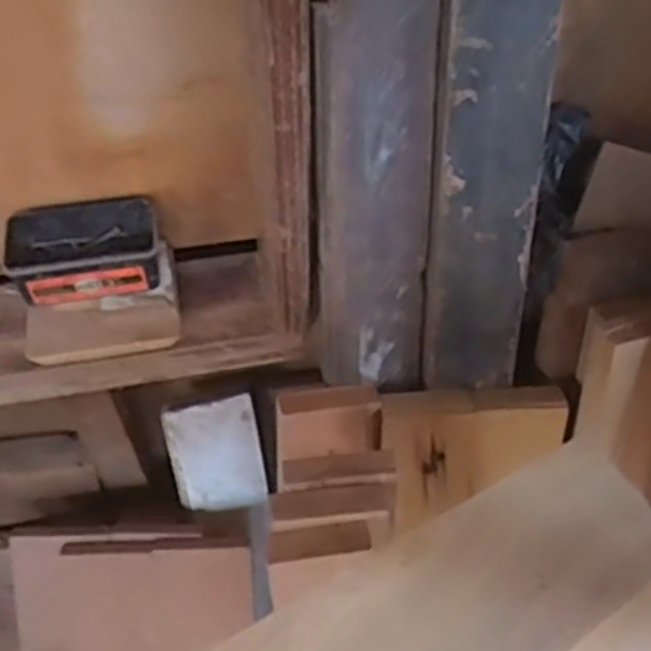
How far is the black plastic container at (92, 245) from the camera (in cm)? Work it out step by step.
Opposite edges: (3, 260), (162, 243)
Real span ≈ 15.8 cm
Span in pixels = √((162 - 3)² + (260 - 243)²) = 160 px
Focal length ≈ 830 px
Distance = focal length × real span / span in pixels = 830 × 15.8 / 160 = 82.0 cm
